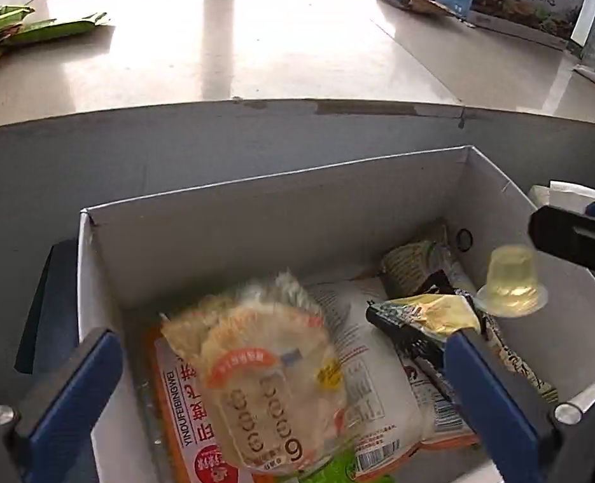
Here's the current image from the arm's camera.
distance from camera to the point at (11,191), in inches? 10.4 inches.
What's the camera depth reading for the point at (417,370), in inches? 8.4 inches.
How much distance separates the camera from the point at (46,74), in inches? 11.1 inches.
